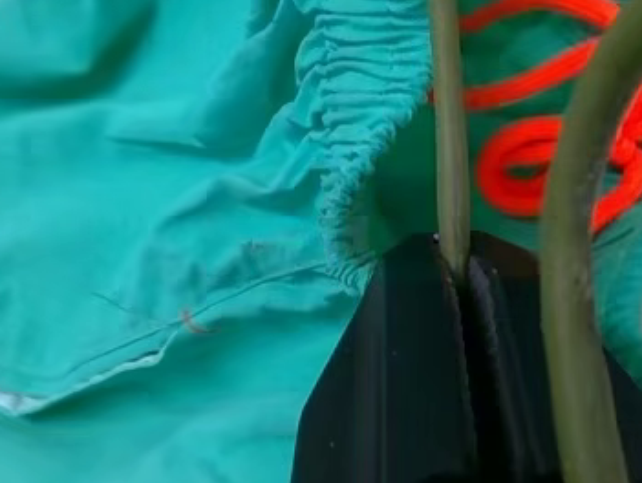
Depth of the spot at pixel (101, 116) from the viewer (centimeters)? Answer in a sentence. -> The distance from the camera to the spot at pixel (101, 116) is 19.3 cm.
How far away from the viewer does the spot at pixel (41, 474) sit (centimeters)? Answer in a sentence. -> From the lens, the spot at pixel (41, 474) is about 17.6 cm away.
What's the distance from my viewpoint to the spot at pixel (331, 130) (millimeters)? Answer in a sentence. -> Seen from the camera, the spot at pixel (331, 130) lies at a depth of 96 mm.
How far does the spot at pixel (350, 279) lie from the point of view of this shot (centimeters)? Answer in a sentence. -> The spot at pixel (350, 279) has a depth from the camera of 9.8 cm.
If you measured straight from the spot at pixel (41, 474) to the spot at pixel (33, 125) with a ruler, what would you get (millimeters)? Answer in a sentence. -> The distance separating the spot at pixel (41, 474) and the spot at pixel (33, 125) is roughly 91 mm.
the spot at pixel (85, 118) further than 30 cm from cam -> No.
